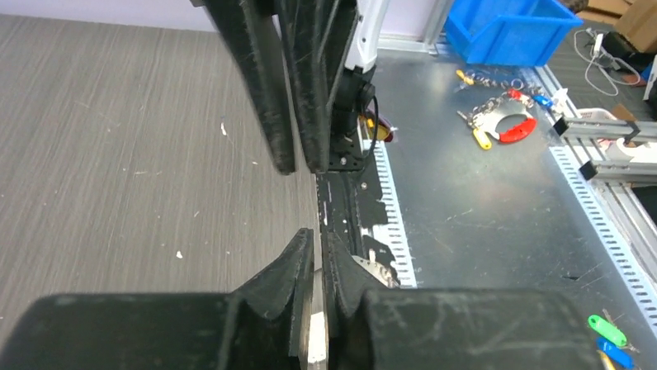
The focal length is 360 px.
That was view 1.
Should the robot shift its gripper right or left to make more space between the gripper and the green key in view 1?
Left
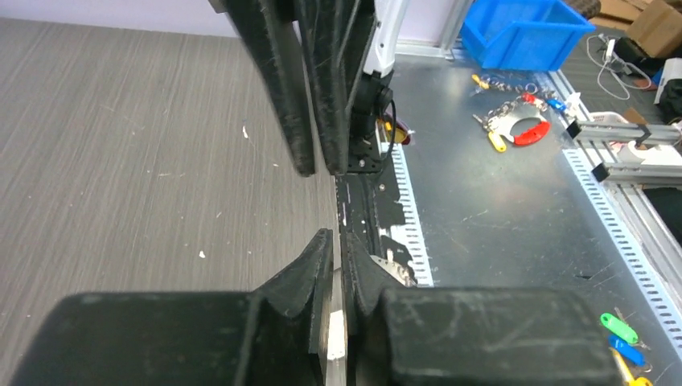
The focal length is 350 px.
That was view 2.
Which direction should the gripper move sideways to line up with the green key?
Right
